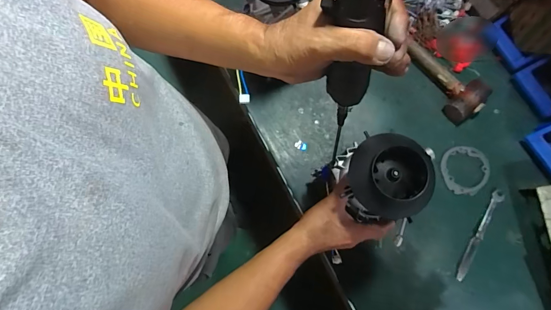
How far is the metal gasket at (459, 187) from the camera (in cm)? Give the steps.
Edges: (440, 170), (490, 170)
Physical span across the view ≈ 11.0 cm
Apparent span = 490 − 440 = 50 px
Focal length ≈ 320 px
Distance from the camera = focal length × physical span ÷ apparent span = 320 × 11.0 ÷ 50 = 70.4 cm
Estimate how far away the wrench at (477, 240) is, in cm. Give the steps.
Edges: (500, 190), (456, 279)
Physical span across the view ≈ 20.7 cm
Apparent span = √((500 − 456)² + (279 − 190)²) = 99 px
Distance from the camera = focal length × physical span ÷ apparent span = 320 × 20.7 ÷ 99 = 66.9 cm
